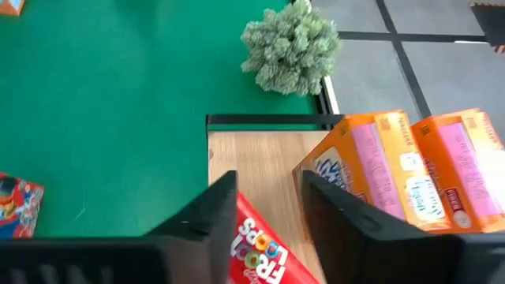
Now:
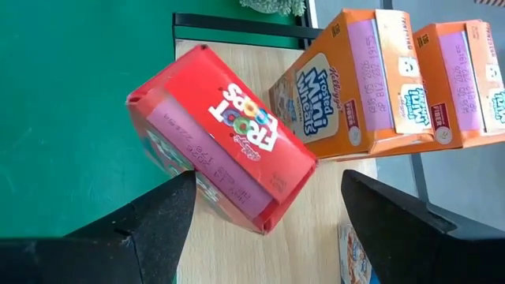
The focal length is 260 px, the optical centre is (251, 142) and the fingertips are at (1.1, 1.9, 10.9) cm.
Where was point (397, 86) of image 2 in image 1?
[402, 180]
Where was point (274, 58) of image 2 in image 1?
[296, 143]
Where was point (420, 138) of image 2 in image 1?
[436, 226]
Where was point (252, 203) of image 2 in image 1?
out of view
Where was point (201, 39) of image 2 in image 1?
[230, 130]
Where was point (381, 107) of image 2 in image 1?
[390, 201]
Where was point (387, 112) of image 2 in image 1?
[396, 205]
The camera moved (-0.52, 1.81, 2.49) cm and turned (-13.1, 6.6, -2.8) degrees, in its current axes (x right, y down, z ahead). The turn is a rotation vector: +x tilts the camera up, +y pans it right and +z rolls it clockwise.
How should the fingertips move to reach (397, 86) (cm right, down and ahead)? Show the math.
Same point in image 1: (402, 180)
Lens distortion: small
Corrected for the turn = (402, 180) rotated by (13.1, -6.6, 2.8) degrees = (363, 126)
Disparity in y = 126 - 86 = 40 px
Pixels from centre = 126 - 142 = -16 px
Depth = (focal length * move down - pixels from centre * move ahead) / disparity = (260 * 1.81 - (-16) * 2.49) / 40 = (470.6 - (-39.84)) / 40 = 510.44 / 40 = 12.8 cm
Right of the camera = (x - centre x) * depth / focal length = (397 - 251) * 12.8 / 260 = 7.2 cm
Down from the camera = (y - centre y) * depth / focal length = (86 - 142) * 12.8 / 260 = -2.8 cm
From the fingertips = (right, down, depth) - fingertips = (7.2, -2.8, 12.8) - (1.1, 1.9, 10.9) = (6.1, -4.7, 1.9) cm
If I closed now, would that point be between the fingertips? no
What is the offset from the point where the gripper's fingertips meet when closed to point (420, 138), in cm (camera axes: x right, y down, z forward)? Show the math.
Same point in image 1: (436, 226)
Lens distortion: small
Corrected for the turn = (436, 226) rotated by (13.1, -6.6, 2.8) degrees = (385, 168)
Disparity in x = 385 - 420 = -35 px
Pixels from centre = 385 - 251 = 134 px
Depth = (focal length * move right - pixels from centre * move ahead) / disparity = (260 * (-0.52) - 134 * 2.49) / (-35) = (-135.2 - 333.66) / (-35) = -468.86 / (-35) = 13.4 cm
Right of the camera ~ 8.9 cm
Down from the camera ~ -0.2 cm
From the fingertips = (right, down, depth) - fingertips = (8.9, -0.2, 13.4) - (1.1, 1.9, 10.9) = (7.8, -2.1, 2.5) cm
If I closed now, would that point be between the fingertips? no
